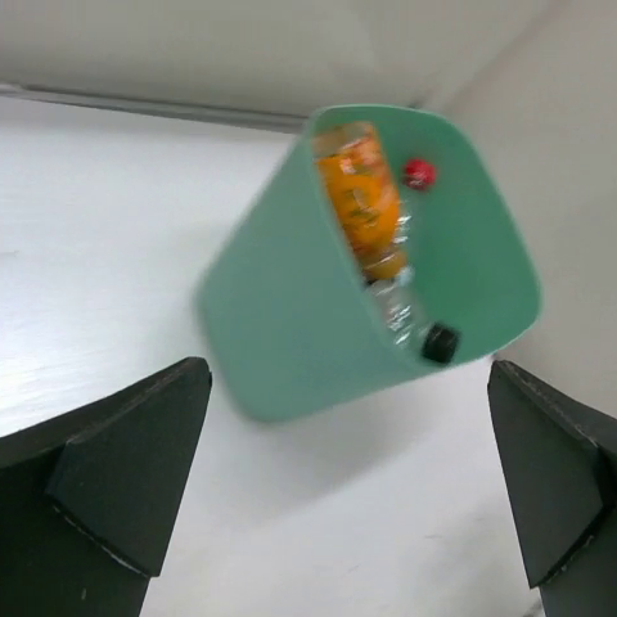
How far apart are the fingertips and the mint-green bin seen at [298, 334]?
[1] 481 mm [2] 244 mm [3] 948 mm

[2] 244 mm

